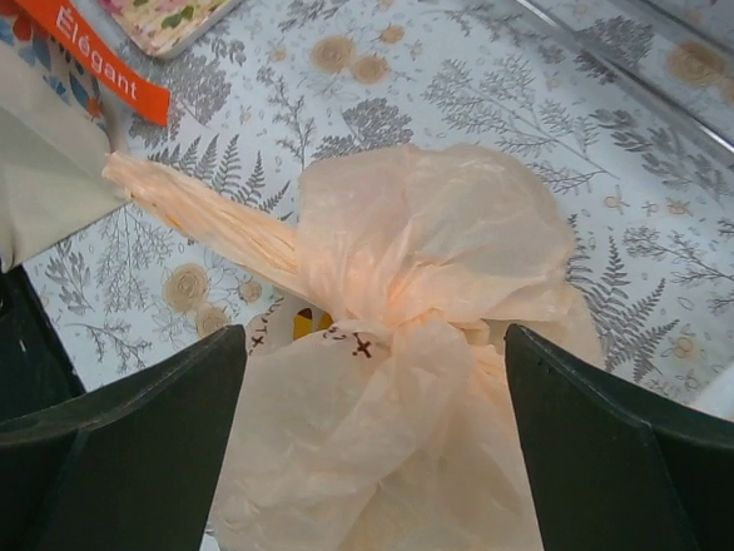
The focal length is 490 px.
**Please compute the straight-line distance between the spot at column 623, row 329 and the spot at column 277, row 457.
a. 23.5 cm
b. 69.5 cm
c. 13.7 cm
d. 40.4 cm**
a

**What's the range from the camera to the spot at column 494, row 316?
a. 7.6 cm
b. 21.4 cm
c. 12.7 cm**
b

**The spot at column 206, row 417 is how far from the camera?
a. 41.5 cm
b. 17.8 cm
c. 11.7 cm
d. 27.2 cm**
c

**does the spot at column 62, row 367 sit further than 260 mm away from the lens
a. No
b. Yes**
b

